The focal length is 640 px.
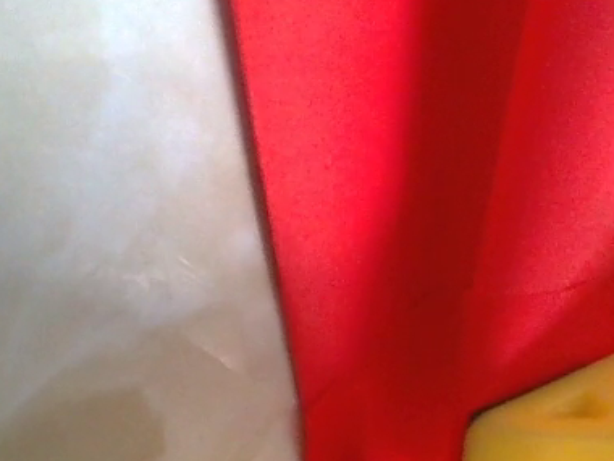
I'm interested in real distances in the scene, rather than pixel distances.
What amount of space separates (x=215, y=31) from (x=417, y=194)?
0.088ft

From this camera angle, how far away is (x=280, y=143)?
0.066 metres

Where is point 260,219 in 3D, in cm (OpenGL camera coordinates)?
(-0.5, 0.1, -7.0)

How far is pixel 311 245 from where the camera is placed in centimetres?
7.1

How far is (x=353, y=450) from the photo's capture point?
3.26 inches

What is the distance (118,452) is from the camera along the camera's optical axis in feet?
0.207

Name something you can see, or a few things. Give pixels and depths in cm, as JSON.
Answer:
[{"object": "red paper", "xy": [500, 177], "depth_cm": 6.5}]

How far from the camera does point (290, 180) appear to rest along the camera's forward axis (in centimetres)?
6.8

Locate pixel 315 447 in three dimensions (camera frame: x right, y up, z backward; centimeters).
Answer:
(0.1, -2.8, -8.2)

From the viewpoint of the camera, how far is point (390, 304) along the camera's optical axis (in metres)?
0.075

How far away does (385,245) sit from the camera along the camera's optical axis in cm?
7.2

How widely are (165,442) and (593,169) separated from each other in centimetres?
5.3

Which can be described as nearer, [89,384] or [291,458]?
[89,384]

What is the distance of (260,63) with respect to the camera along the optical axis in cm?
6.3

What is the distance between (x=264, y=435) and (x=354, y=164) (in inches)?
1.38
